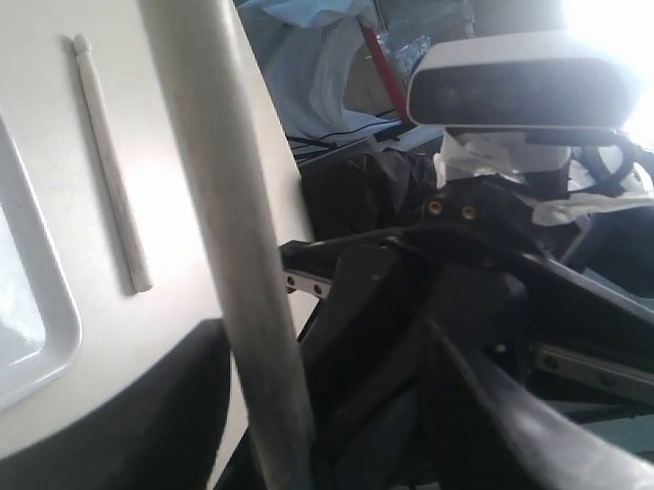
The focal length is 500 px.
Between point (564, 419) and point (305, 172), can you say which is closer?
point (564, 419)

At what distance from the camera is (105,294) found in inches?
14.80

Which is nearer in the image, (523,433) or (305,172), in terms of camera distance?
(523,433)

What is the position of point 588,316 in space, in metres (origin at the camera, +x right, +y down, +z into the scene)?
(0.075, 0.027, 0.144)

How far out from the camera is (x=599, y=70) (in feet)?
0.470

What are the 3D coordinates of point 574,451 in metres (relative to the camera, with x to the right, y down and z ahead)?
(0.033, 0.031, 0.068)

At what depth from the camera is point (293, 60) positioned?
1.665 m

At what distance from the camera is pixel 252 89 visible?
0.788 metres

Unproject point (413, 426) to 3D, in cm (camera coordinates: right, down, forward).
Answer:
(2.2, 5.0, 12.3)

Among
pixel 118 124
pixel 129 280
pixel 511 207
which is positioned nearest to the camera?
pixel 511 207

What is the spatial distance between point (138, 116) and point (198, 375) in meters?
0.441

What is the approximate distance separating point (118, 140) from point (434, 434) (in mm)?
412

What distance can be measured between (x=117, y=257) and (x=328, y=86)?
1.496 metres

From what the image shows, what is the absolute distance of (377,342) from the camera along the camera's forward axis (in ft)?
0.458

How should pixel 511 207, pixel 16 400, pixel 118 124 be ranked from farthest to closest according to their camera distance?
pixel 118 124
pixel 16 400
pixel 511 207

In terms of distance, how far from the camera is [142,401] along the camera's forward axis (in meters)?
0.079

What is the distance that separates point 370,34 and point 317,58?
0.446m

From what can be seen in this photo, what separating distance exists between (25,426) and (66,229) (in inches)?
5.23

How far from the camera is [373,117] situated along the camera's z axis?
196.1 centimetres

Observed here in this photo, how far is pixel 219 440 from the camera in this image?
110 mm

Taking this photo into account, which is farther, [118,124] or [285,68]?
[285,68]

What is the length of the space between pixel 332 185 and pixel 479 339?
708 millimetres

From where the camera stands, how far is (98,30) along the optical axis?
1.532 feet
